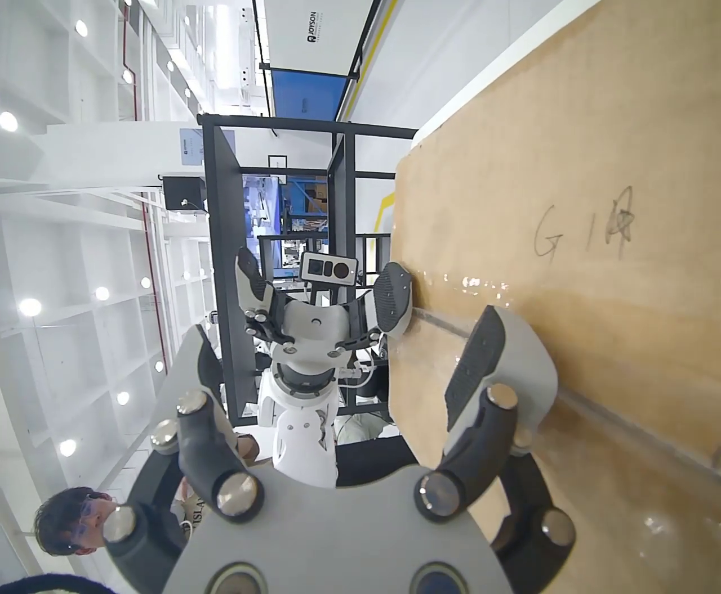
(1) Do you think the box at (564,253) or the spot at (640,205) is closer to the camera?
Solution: The spot at (640,205)
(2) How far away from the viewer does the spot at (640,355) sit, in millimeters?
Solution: 65 millimeters
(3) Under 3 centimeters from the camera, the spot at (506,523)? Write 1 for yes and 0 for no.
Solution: 0
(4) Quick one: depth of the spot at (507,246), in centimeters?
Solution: 11.3 centimeters
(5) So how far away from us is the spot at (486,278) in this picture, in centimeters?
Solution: 12.7 centimeters
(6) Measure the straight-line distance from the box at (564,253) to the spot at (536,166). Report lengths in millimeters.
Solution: 35 millimeters
